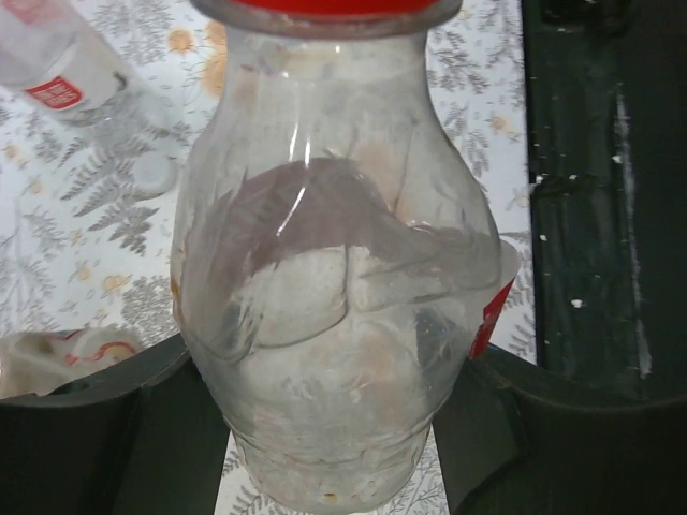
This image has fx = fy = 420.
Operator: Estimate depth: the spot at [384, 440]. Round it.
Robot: 9 centimetres
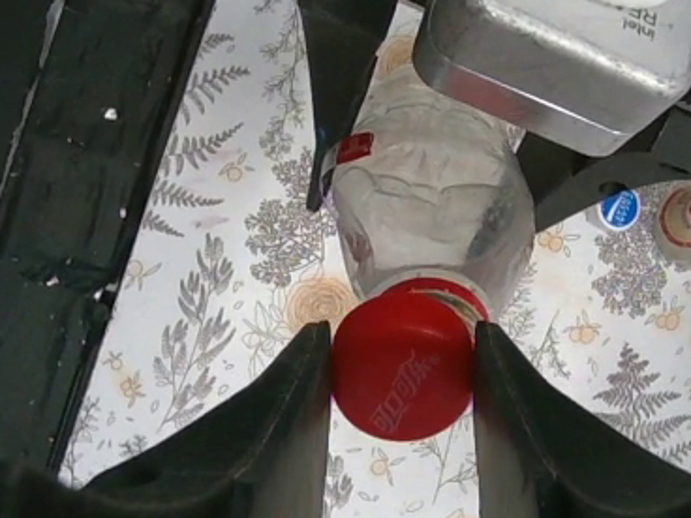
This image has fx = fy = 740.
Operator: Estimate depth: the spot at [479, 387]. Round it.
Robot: 12 centimetres
